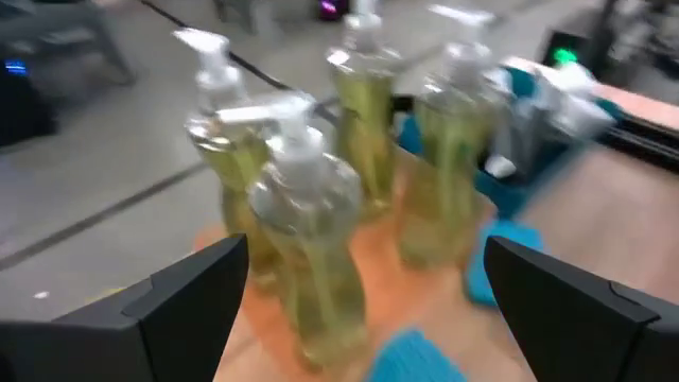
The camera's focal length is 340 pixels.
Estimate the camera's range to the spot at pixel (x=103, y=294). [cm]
Depth: 136.1cm.
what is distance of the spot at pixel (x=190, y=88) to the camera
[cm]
I'd say 252.7cm.
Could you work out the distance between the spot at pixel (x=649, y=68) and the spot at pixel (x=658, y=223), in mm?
Approximately 2285mm.
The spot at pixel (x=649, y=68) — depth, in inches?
Looks like 79.8in.
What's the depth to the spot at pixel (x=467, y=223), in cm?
Estimated at 33.7cm.
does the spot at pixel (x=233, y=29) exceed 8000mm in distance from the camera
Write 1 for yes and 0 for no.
0
